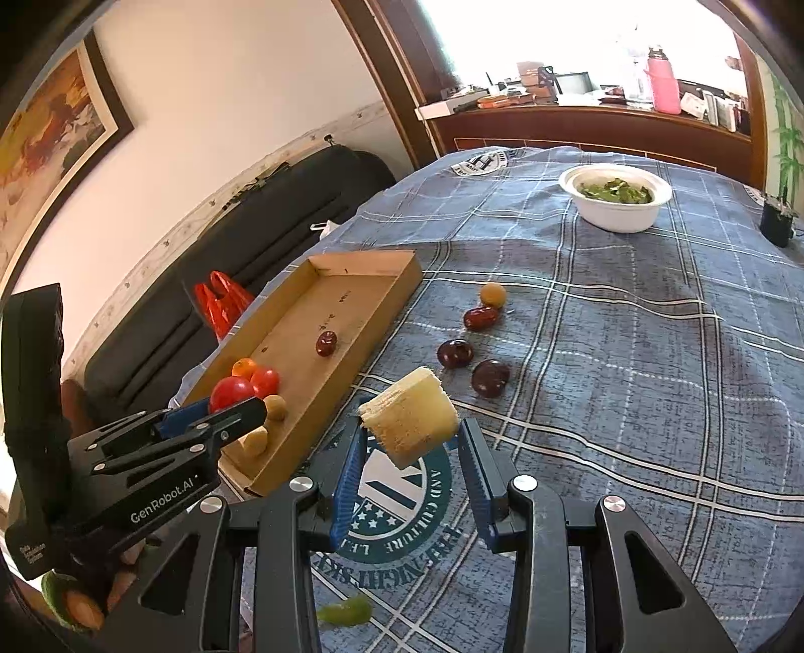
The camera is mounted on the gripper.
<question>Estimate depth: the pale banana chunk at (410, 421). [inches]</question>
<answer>4.4 inches</answer>
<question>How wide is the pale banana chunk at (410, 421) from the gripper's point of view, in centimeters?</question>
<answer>3.2 centimeters</answer>
